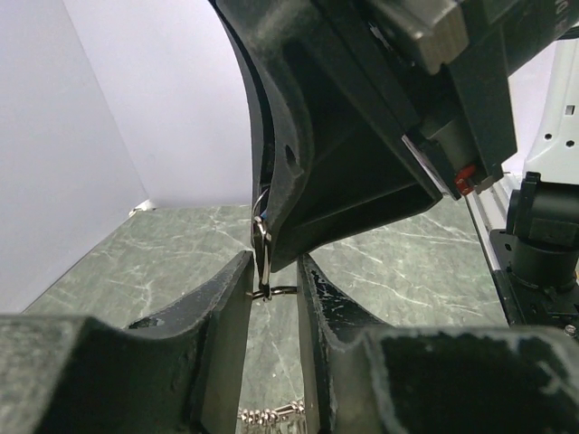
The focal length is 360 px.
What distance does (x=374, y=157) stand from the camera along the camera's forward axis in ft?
0.376

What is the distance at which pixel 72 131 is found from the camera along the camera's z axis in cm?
69.2

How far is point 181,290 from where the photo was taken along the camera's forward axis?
0.545 m

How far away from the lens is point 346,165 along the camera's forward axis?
11.5 centimetres

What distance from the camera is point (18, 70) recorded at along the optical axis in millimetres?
592

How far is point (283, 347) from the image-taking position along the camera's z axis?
0.418 meters

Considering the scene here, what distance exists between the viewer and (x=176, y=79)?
2.297 ft

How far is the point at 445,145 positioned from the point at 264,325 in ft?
1.311

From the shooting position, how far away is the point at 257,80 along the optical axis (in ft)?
0.324

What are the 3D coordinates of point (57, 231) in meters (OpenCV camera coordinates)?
(-0.438, 0.022, 0.666)

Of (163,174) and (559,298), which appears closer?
(559,298)

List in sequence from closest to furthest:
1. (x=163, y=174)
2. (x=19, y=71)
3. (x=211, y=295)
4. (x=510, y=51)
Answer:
(x=510, y=51)
(x=211, y=295)
(x=19, y=71)
(x=163, y=174)

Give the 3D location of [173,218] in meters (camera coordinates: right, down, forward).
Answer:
(-0.250, -0.002, 0.767)

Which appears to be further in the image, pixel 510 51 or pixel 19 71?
pixel 19 71

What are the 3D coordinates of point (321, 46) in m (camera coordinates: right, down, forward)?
(0.006, -0.030, 0.061)

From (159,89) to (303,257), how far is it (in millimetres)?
692

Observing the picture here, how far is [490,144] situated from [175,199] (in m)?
0.842

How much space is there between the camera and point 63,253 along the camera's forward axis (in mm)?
679

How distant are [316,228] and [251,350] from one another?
1.060 feet

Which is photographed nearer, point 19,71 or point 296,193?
point 296,193

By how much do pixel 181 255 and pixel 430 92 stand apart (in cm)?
59.7

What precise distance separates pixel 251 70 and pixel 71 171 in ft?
2.394

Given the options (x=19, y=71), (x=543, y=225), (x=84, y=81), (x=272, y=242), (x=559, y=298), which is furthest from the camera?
(x=84, y=81)
